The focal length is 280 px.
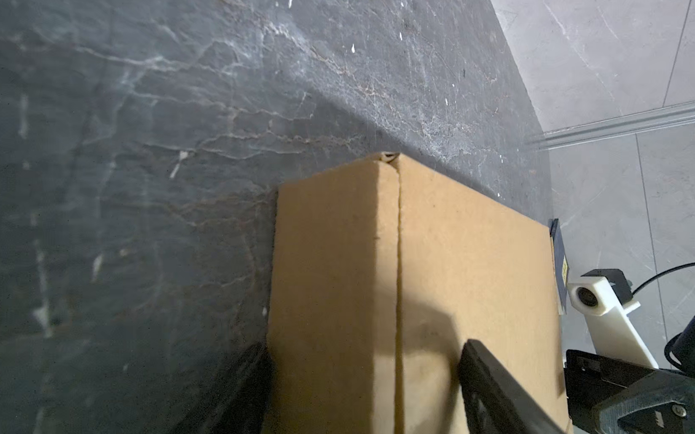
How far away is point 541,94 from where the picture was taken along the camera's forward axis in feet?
1.925

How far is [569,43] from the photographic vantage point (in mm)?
460

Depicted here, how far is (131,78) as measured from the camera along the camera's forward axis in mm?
79

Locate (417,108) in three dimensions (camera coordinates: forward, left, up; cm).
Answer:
(19.5, -5.0, 7.2)

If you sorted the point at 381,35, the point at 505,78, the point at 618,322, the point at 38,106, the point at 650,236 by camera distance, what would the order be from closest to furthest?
1. the point at 38,106
2. the point at 381,35
3. the point at 618,322
4. the point at 505,78
5. the point at 650,236

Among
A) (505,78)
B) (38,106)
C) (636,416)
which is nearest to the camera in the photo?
(38,106)

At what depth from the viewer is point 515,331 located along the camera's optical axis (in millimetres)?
157

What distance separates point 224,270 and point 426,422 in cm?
7.6

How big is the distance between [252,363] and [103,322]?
3.9 centimetres

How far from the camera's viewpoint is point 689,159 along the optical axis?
57.0cm

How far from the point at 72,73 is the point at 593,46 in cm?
68.2

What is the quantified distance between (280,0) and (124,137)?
0.081 metres

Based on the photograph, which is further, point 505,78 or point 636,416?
point 505,78

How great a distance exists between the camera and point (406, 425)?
0.080m

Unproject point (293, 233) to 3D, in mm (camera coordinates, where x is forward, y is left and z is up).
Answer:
(103, 19, -5)

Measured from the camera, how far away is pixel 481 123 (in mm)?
296

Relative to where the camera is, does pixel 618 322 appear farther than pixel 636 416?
Yes

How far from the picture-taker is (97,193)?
0.242 feet

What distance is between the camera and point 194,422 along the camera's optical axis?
0.236 ft

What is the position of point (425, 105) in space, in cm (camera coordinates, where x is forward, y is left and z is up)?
(20.5, -5.9, 7.8)

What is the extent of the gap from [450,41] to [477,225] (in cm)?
19.6

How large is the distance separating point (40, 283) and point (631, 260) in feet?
2.978

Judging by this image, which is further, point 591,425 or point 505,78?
point 505,78
